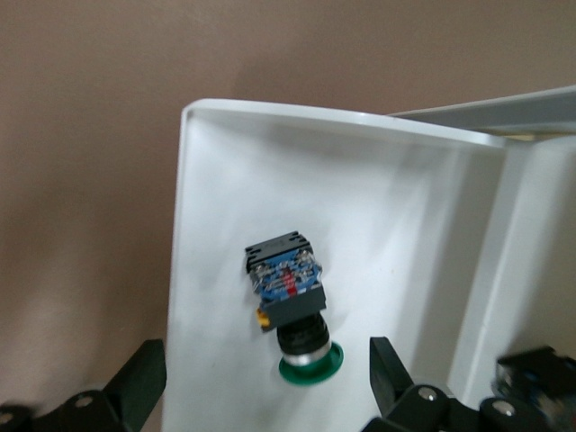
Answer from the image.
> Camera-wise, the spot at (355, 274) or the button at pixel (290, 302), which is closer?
button at pixel (290, 302)
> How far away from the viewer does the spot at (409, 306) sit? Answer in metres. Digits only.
0.23
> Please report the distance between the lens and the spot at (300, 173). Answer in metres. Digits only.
0.21
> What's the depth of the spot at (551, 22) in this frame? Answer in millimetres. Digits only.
304
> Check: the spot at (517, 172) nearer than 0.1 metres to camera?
nope
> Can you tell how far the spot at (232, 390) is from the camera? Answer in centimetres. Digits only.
23
